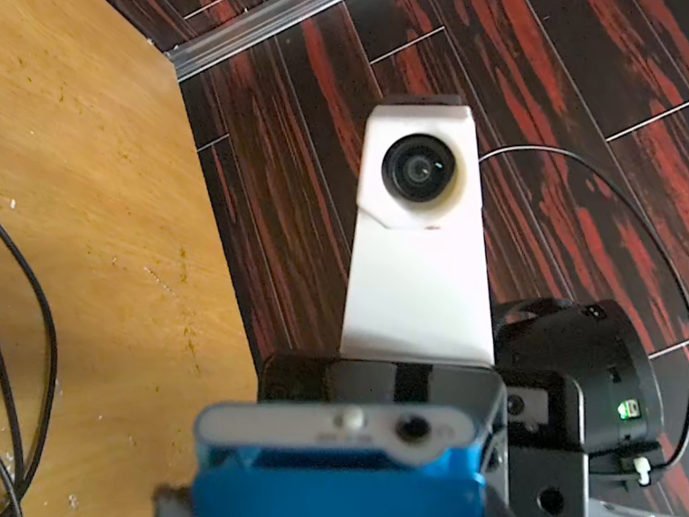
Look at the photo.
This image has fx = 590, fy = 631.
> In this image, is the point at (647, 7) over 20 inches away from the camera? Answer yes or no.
Yes
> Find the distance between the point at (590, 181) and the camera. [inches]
Close to 27.6 inches.
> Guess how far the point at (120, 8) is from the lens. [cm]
Somewhere near 72.2 centimeters.
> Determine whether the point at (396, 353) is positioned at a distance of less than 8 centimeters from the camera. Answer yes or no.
No
